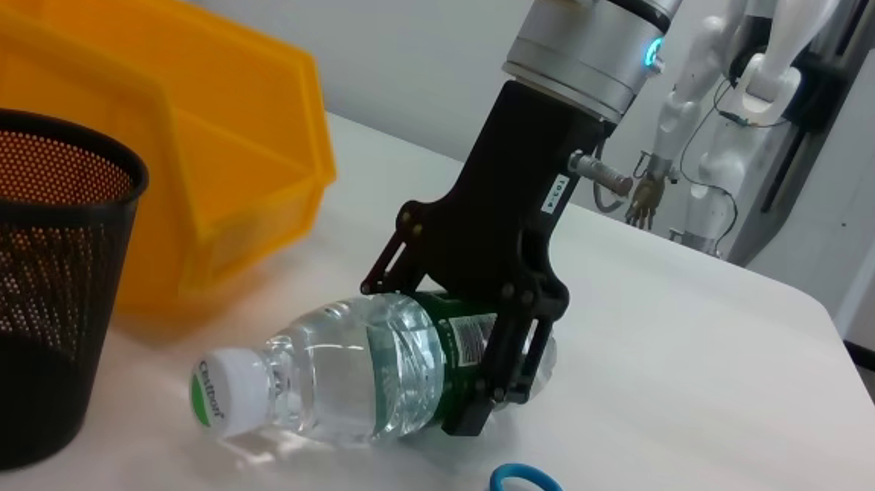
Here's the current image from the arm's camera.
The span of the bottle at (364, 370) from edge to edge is 55 mm.
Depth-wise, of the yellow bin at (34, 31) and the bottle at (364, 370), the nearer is the bottle.
